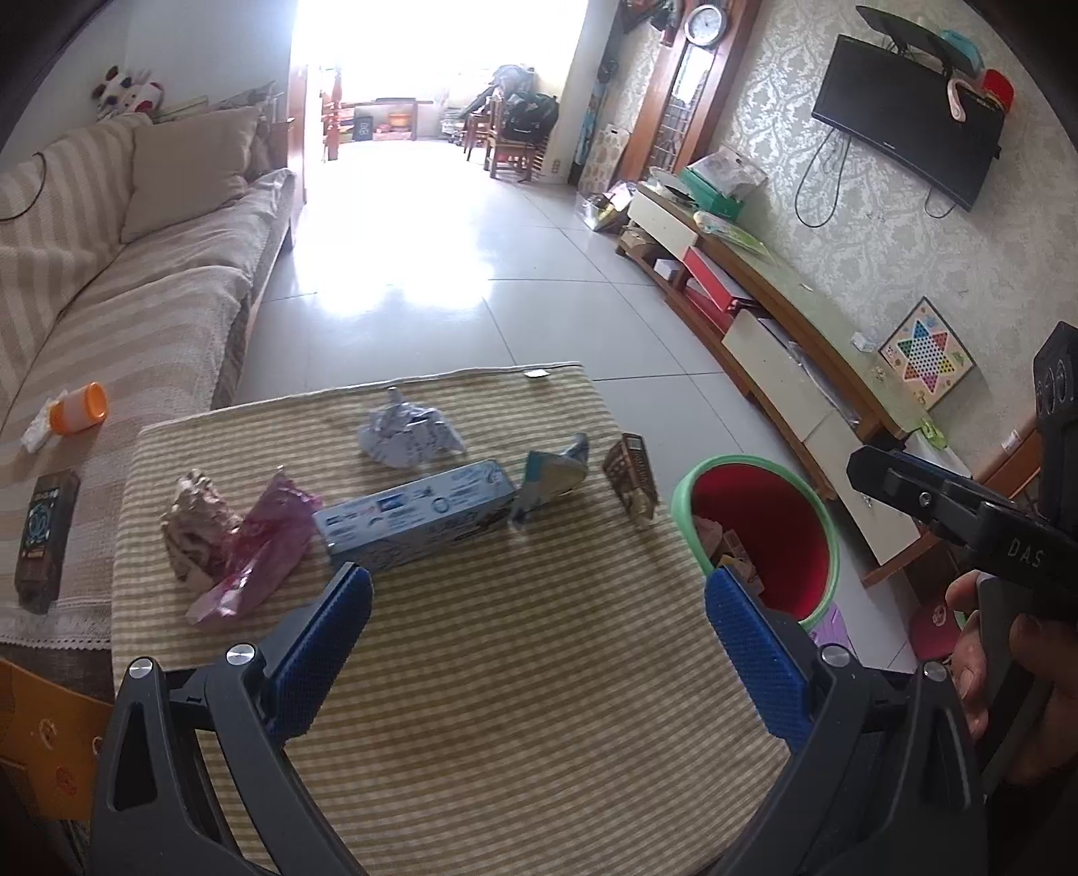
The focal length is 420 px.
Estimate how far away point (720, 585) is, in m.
0.102
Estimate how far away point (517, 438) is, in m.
0.407
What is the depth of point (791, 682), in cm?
6.4
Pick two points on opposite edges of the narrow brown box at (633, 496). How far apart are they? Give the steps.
True span ≈ 8.5 cm
Edge pixels: (619, 439), (642, 528)
Span in pixels = √((642 - 619)² + (528 - 439)²) = 92 px
